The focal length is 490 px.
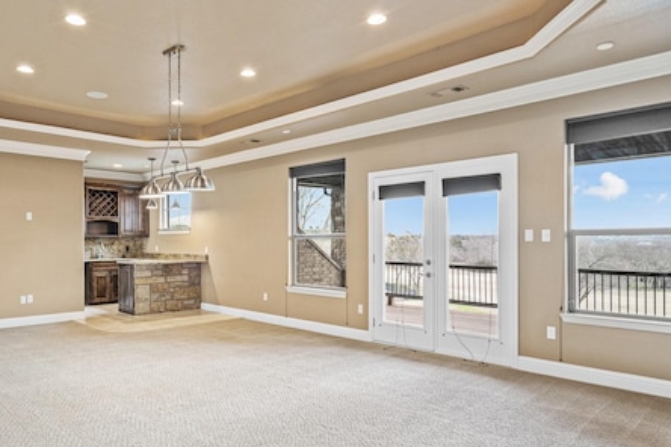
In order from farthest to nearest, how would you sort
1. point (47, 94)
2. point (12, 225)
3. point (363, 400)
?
point (12, 225) → point (47, 94) → point (363, 400)

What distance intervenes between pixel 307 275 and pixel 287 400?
3.35m

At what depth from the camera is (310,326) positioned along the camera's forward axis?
6692 mm

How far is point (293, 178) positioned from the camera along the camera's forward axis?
23.4 feet

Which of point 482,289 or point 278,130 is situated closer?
point 482,289

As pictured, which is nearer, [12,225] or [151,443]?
[151,443]

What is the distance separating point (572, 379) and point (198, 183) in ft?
13.5

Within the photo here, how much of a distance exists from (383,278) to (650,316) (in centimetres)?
261

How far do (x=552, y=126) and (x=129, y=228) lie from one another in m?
8.06

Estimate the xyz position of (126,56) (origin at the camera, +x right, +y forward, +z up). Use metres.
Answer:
(-1.94, 4.45, 1.54)

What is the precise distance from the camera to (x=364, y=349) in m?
5.58

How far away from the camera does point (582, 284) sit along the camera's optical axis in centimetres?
470

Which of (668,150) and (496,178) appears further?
(496,178)

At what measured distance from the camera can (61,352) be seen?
502 cm

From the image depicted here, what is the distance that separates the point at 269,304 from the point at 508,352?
3513mm

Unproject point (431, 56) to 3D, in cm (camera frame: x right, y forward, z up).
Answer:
(85, 474, 152)

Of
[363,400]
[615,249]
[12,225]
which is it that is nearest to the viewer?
[363,400]

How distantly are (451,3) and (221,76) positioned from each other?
7.99 feet

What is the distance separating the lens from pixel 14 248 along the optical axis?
6538 millimetres

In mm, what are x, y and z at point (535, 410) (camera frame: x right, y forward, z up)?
(1438, 3712, -1363)

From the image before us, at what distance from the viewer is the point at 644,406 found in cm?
386

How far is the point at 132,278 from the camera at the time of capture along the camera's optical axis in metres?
7.62

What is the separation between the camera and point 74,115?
638 centimetres
